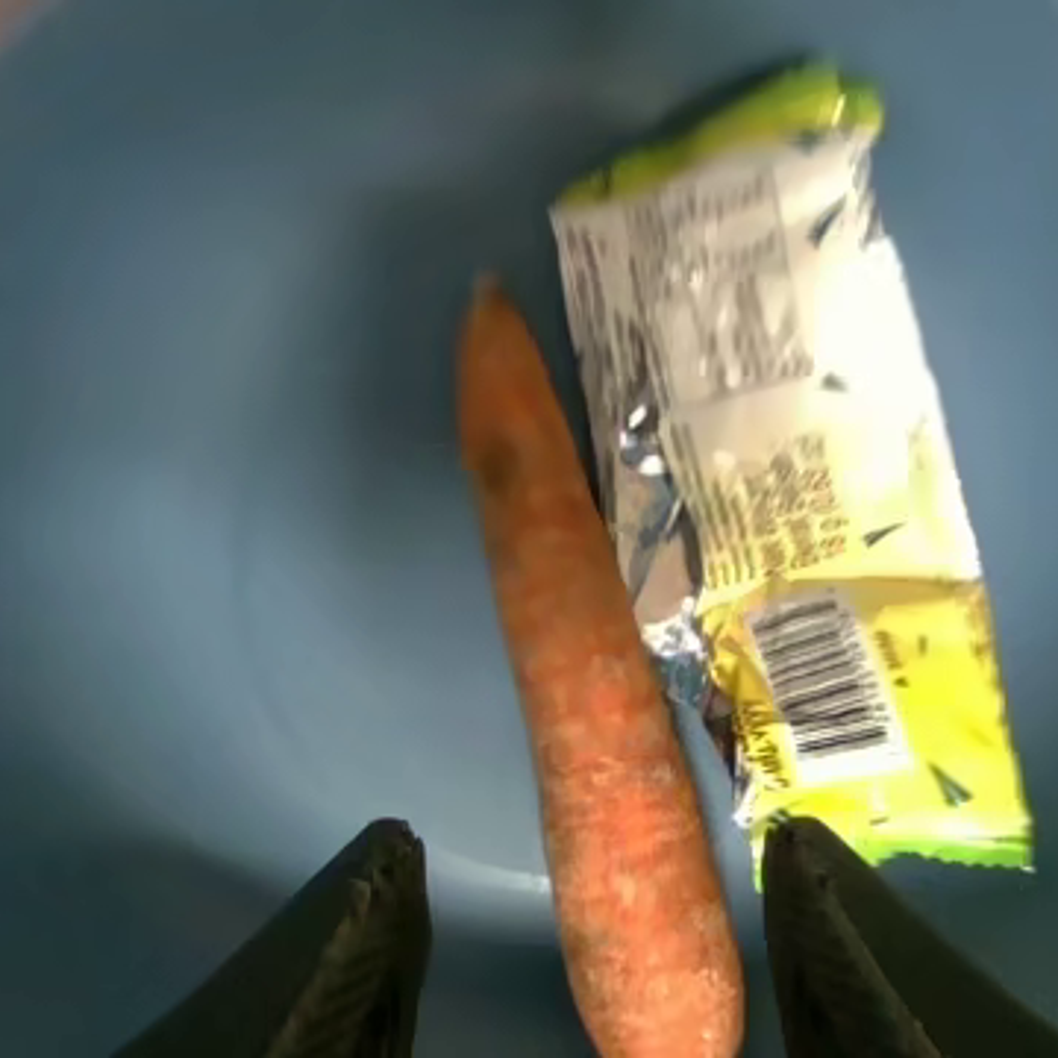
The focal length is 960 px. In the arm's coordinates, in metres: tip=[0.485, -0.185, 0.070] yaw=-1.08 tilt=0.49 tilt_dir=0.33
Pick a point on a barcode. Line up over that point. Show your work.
Barcode: pixel (833, 677)
Spot straight below the gripper: (551, 764)
Gap right in the picture ≈ 0.043 m
Gap up in the picture ≈ 0.013 m
Picture right, in the arm's axes = (cos(yaw), sin(yaw)) = (cos(-1.08), sin(-1.08)) = (0.471, -0.882)
Picture up, in the arm's axes = (-sin(yaw), cos(yaw)) = (0.882, 0.471)
Move = gap right × picture right + gap up × picture up = 0.043 × (0.471, -0.882) + 0.013 × (0.882, 0.471) = (0.032, -0.032) m
Target = tip + move = (0.485, -0.185) + (0.032, -0.032) = (0.517, -0.217) m
Length of the move = √(0.032² + (-0.032)²) = 0.045 m
Lined up before moving (within 0.02 m)? 0.045 ≥ 0.02, so no
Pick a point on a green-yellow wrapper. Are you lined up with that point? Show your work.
Green-yellow wrapper: pixel (797, 468)
Spot straight below the gripper: (551, 764)
Gap right in the picture ≈ 0.039 m
Gap up in the picture ≈ 0.045 m
Picture right, in the arm's axes = (cos(yaw), sin(yaw)) = (cos(-1.08), sin(-1.08)) = (0.471, -0.882)
Picture up, in the arm's axes = (-sin(yaw), cos(yaw)) = (0.882, 0.471)
Move = gap right × picture right + gap up × picture up = 0.039 × (0.471, -0.882) + 0.045 × (0.882, 0.471) = (0.058, -0.013) m
Target = tip + move = (0.485, -0.185) + (0.058, -0.013) = (0.543, -0.198) m
Length of the move = √(0.058² + (-0.013)²) = 0.059 m
Lined up (within 0.02 m)? 0.059 ≥ 0.02, so no
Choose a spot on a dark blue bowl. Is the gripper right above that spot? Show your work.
Dark blue bowl: pixel (110, 589)
Spot straight below the gripper: (551, 764)
Gap right in the picture ≈ -0.070 m
Gap up in the picture ≈ 0.025 m
Picture right, in the arm's axes = (cos(yaw), sin(yaw)) = (cos(-1.08), sin(-1.08)) = (0.471, -0.882)
Picture up, in the arm's axes = (-sin(yaw), cos(yaw)) = (0.882, 0.471)
Move = gap right × picture right + gap up × picture up = -0.070 × (0.471, -0.882) + 0.025 × (0.882, 0.471) = (-0.011, 0.074) m
Target = tip + move = (0.485, -0.185) + (-0.011, 0.074) = (0.474, -0.111) m
Length of the move = √((-0.011)² + 0.074²) = 0.075 m
Lined up (within 0.02 m)? 0.075 ≥ 0.02, so no
